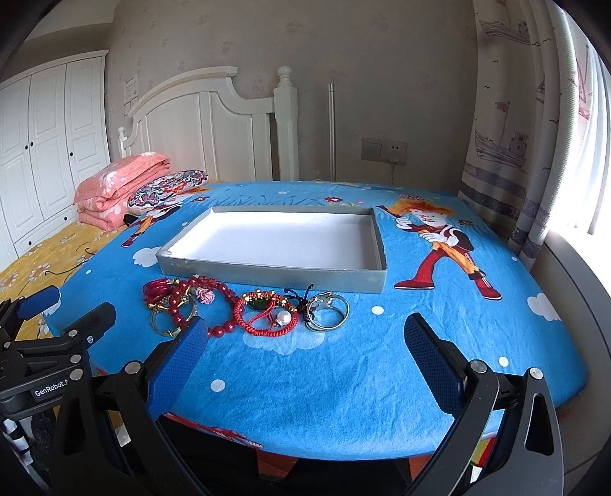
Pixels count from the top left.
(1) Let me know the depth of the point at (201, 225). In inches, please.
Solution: Roughly 14.8 in.
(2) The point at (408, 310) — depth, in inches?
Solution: Roughly 8.8 in.
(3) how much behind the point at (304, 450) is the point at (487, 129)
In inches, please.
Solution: Roughly 11.1 in.
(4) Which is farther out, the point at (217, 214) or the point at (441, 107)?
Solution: The point at (441, 107).
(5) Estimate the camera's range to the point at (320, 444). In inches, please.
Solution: Roughly 4.8 in.
